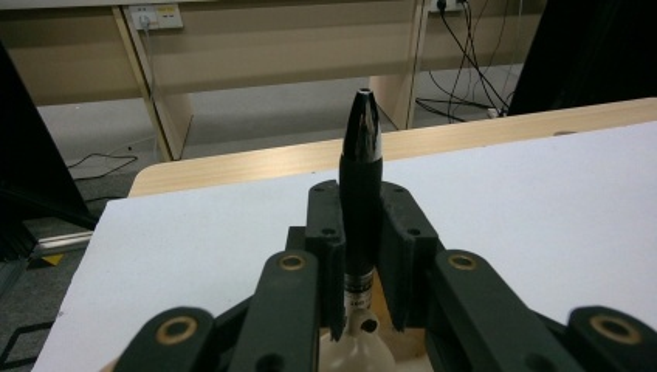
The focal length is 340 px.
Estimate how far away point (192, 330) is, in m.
0.055
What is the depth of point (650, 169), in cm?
34.8
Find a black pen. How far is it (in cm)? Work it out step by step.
Location: (361, 160)
Endpoints: (341, 201), (380, 201)
Size in the image = 380 - 341 = 39 px
True size ≈ 1.1 cm
Distance = focal length * true size / size in the image = 340 * 1.1 / 39 = 9.6 cm
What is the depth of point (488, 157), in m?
0.371
